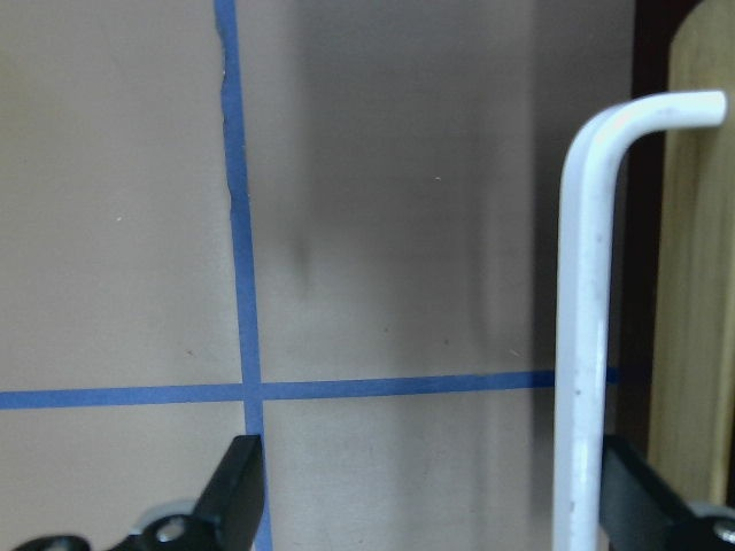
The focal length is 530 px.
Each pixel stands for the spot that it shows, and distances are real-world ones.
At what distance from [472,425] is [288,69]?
0.214 m

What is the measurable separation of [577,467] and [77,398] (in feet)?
0.843

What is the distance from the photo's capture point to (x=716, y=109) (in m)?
0.148

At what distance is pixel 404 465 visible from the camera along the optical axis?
0.303 metres

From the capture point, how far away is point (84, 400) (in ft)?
0.935

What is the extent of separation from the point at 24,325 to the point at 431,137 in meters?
0.232

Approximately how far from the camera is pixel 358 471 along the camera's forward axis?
0.302 m

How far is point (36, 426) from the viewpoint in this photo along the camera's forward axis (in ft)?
0.936

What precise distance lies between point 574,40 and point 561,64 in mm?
13

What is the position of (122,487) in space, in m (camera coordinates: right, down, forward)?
(-0.140, 0.119, 0.296)

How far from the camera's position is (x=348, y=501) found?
30.5cm

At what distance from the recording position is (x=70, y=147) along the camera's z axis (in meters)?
0.261

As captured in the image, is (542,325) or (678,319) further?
(542,325)

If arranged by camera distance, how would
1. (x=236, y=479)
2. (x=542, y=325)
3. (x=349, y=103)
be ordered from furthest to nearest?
(x=542, y=325) > (x=349, y=103) > (x=236, y=479)

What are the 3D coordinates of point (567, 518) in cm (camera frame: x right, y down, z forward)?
(5.3, 6.7, 14.5)

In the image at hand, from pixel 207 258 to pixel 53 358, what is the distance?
0.321ft

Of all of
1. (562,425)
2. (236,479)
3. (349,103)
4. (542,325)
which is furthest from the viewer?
(542,325)

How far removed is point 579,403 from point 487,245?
0.151 meters

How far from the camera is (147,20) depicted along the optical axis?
9.94 inches

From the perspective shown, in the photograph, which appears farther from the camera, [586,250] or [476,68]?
[476,68]

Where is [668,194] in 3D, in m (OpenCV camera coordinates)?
(0.099, -0.027, 0.178)

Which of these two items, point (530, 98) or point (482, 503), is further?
point (482, 503)

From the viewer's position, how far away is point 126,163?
0.264 metres
